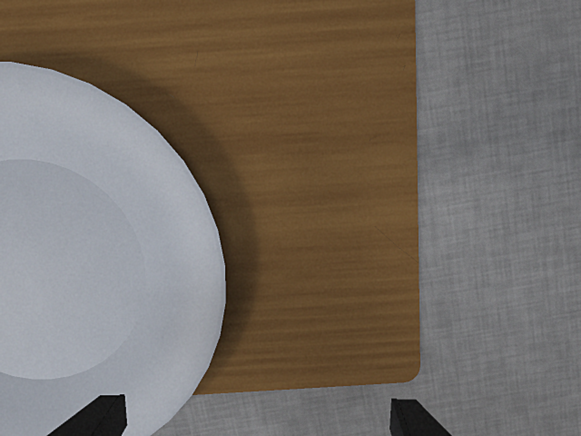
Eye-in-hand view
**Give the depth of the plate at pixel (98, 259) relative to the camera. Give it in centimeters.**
25.6 centimetres.

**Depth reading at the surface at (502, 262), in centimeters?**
26.3 centimetres.

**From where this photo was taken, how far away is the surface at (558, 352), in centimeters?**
27.3 centimetres.

